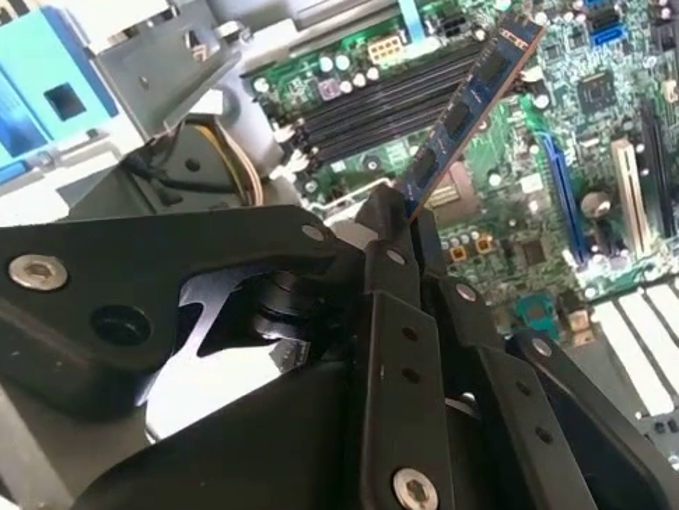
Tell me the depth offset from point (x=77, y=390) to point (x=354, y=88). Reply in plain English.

About 26.3 cm further away.

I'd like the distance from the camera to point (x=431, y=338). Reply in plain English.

Roughly 9.2 cm.

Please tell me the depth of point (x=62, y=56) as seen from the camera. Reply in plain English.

Somewhere near 18.4 cm.

